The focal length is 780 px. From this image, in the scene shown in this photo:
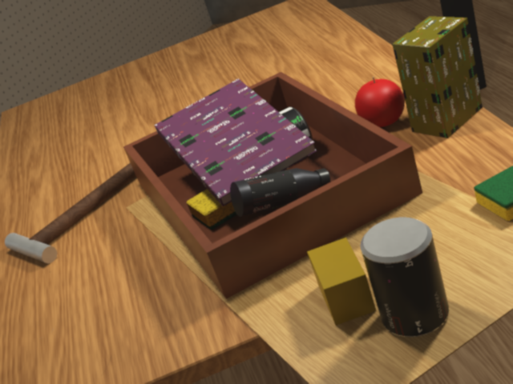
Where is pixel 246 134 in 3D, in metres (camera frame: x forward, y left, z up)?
(1.147, 0.015, 0.084)

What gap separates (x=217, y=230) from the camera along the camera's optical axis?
111.5 cm

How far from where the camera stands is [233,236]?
3.131ft

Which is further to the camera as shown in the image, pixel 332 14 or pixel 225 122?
pixel 332 14

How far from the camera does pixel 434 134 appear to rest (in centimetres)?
115.9

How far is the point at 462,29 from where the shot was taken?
43.83 inches

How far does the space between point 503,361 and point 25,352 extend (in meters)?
1.342

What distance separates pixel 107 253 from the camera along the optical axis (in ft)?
3.815

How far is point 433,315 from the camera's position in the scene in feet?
2.660

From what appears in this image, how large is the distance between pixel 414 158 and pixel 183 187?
401 millimetres

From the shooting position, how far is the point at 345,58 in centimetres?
150.3

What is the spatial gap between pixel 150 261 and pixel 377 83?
0.440m

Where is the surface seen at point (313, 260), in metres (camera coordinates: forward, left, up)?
(0.900, -0.066, -0.079)

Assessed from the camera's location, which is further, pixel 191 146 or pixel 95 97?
pixel 95 97

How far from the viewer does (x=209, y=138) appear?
1.164 metres

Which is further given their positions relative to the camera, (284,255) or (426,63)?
(426,63)

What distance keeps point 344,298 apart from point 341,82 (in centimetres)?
64.2
